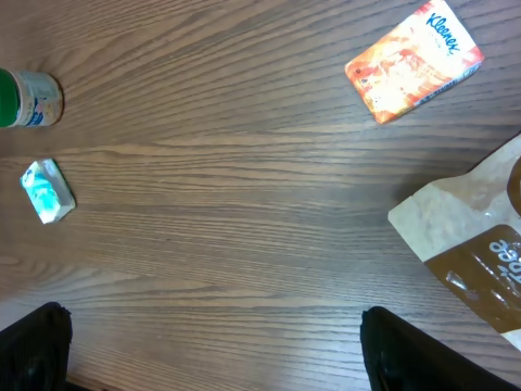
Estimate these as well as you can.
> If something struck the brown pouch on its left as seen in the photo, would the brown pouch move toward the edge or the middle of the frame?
the edge
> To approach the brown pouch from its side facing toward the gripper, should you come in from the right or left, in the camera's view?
left
